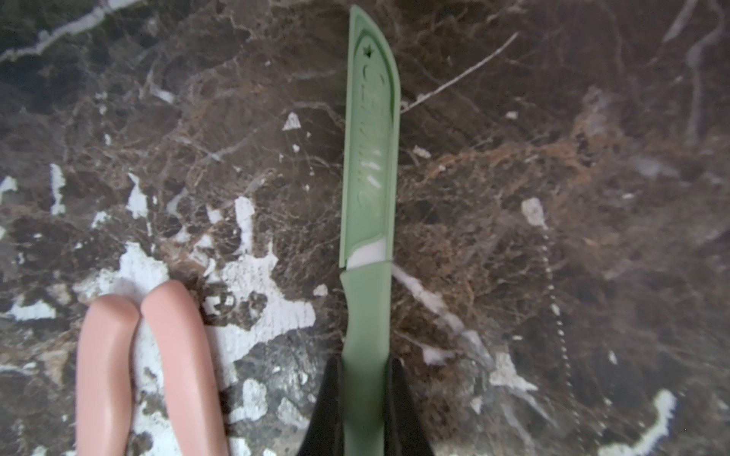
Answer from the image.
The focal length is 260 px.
Q: After a 0.06 meters push forward along its pointing axis, is the end effector still shy of the mint green fruit knife at pixel (373,83)? Return a boolean.
A: false
Q: Follow the gripper's pointing line: does it get within 0.05 meters of the mint green fruit knife at pixel (373,83)? Return a boolean.
A: false
